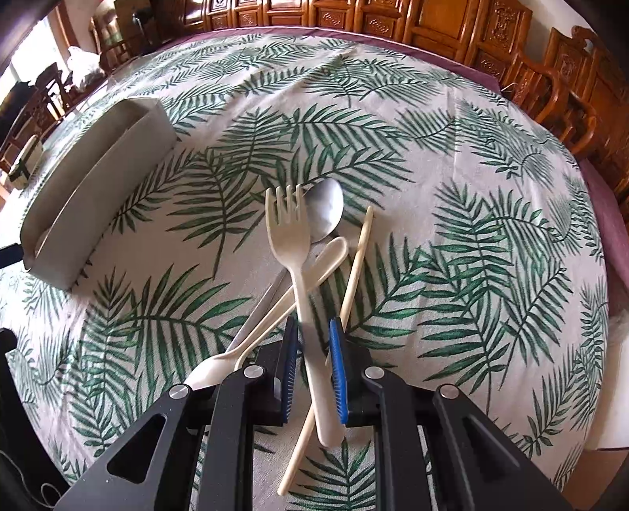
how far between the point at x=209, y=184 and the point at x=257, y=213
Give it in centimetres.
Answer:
It's about 5.6 centimetres.
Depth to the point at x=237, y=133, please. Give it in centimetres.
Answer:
Around 20.6 centimetres.
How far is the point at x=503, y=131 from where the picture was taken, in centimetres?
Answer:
That's 22.9 centimetres.
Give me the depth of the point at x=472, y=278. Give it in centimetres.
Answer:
14.5 centimetres, roughly.
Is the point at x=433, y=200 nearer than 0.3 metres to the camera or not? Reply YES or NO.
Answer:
YES
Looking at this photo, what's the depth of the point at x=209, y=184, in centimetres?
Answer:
It's about 18.0 centimetres away.
